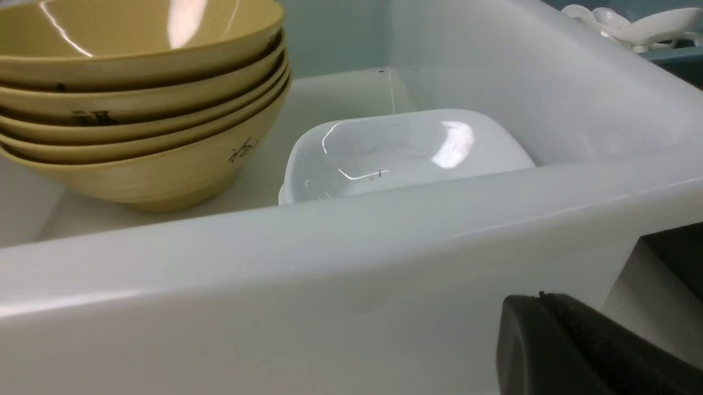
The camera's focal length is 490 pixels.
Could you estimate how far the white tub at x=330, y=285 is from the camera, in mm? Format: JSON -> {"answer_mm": 129}
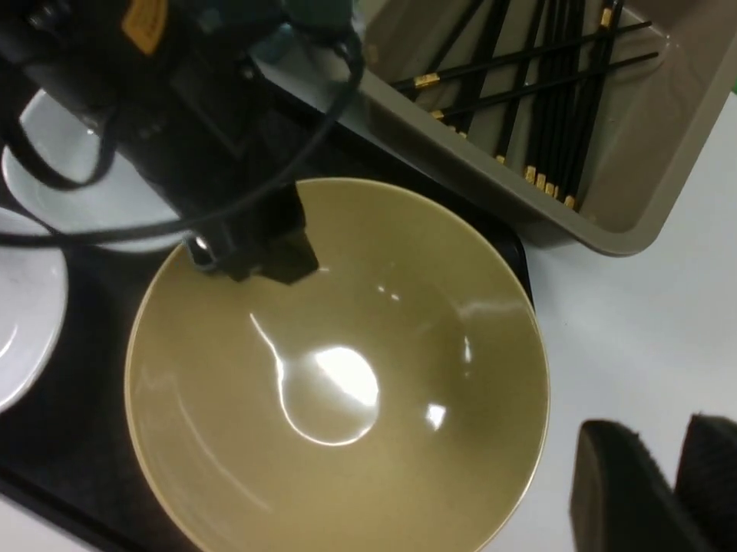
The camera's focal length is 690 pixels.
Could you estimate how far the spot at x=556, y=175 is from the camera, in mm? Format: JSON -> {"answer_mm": 518}
